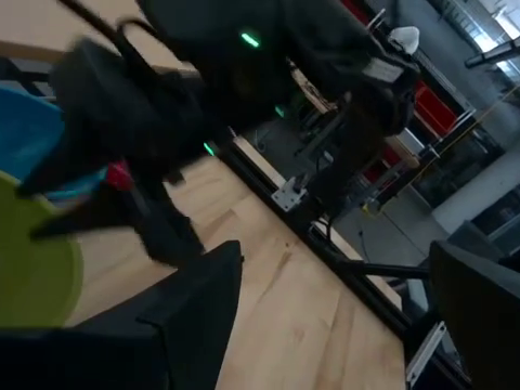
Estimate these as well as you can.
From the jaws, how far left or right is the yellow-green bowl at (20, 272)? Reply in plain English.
The sideways correction needed to align the end effector with the yellow-green bowl at (20, 272) is 10.0in left.
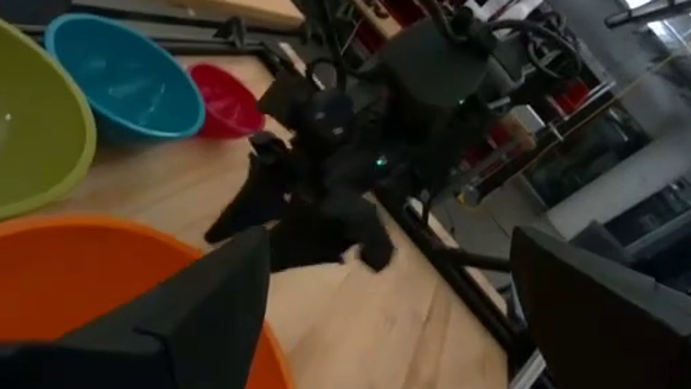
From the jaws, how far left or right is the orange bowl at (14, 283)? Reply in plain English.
The sideways correction needed to align the end effector with the orange bowl at (14, 283) is 7.5in left.
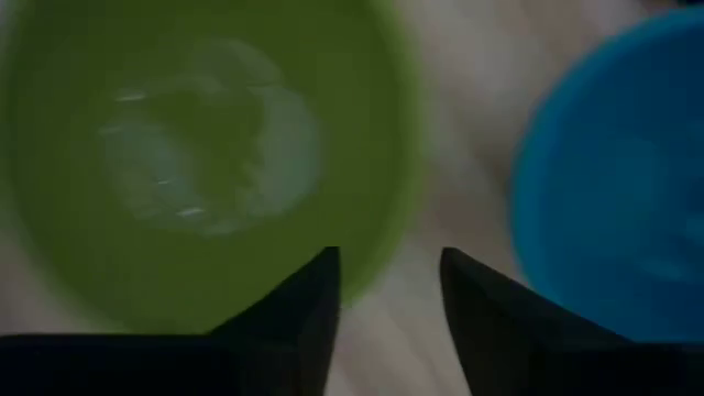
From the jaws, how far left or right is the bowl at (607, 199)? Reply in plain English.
The sideways correction needed to align the end effector with the bowl at (607, 199) is 5.0in right.
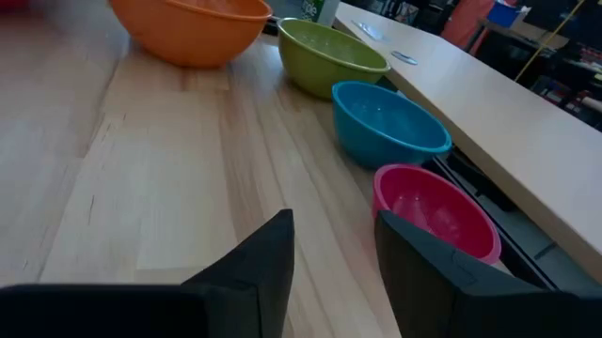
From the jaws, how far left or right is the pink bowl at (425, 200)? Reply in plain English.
The sideways correction needed to align the end effector with the pink bowl at (425, 200) is 4.3in right.
